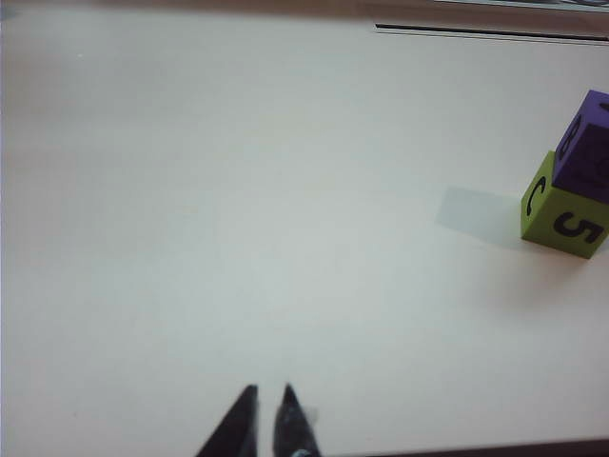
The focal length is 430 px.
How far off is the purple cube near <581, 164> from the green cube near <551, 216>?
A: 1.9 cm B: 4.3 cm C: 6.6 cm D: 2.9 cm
B
